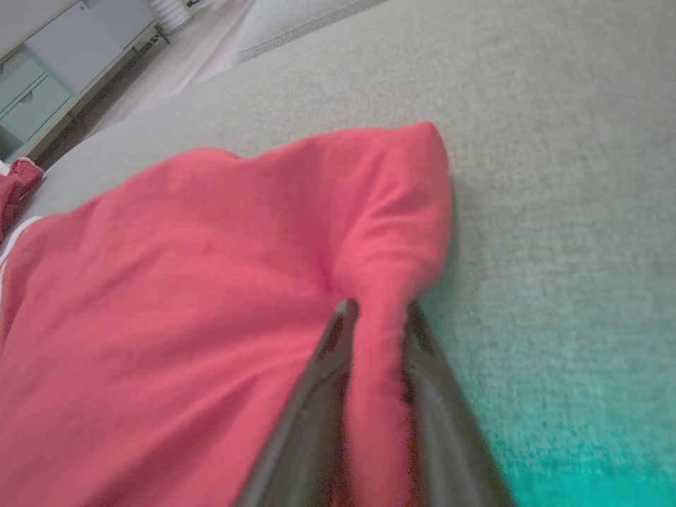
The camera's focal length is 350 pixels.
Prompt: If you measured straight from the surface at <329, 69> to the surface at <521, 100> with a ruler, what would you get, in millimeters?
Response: ~135 mm

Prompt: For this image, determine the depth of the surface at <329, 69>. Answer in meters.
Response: ~0.227 m

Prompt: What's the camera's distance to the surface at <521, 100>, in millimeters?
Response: ~131 mm

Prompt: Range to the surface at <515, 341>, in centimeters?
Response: ~8.6 cm

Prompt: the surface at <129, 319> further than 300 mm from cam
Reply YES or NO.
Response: NO

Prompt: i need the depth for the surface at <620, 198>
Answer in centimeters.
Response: ~9.2 cm

